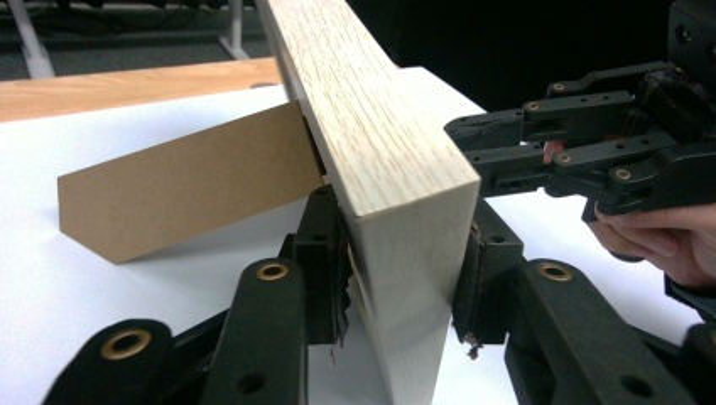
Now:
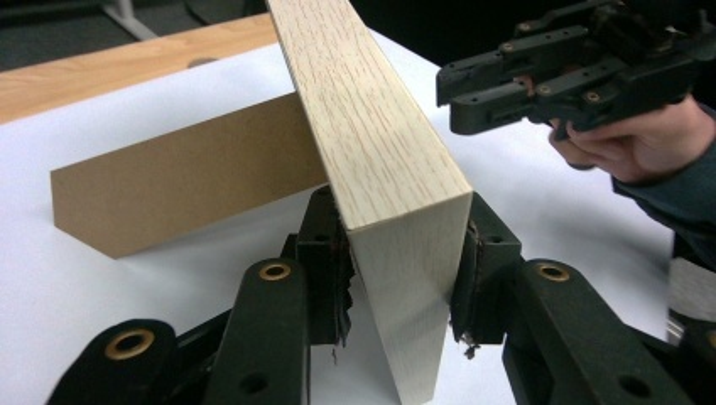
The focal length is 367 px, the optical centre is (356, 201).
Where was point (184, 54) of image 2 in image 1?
[251, 77]
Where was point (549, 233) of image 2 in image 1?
hidden
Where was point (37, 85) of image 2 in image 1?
[119, 88]
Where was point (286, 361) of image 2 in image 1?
on the gripper
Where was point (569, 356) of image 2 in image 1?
on the gripper
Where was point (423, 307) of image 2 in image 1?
on the gripper
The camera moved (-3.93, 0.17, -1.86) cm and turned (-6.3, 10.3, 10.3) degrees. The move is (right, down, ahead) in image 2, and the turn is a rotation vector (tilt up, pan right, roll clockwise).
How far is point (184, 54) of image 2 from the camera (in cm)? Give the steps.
In image 1: (251, 77)
Lens distortion: small
With the camera's turn undone = (251, 77) rotated by (6.3, -10.3, -10.3) degrees = (141, 48)
Parallax in x = 141 - 184 = -43 px
Pixels from centre = 141 - 356 = -215 px
Depth = (focal length × move right - pixels from centre × move ahead) / parallax = (367 × (-3.93) - (-215) × (-1.86)) / (-43) = (-1442.31 - 399.9) / (-43) = -1842.21 / (-43) = 42.8 cm
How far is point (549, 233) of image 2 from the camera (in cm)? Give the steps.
In image 1: hidden, so can't triangulate
Depth ≈ 33.9 cm
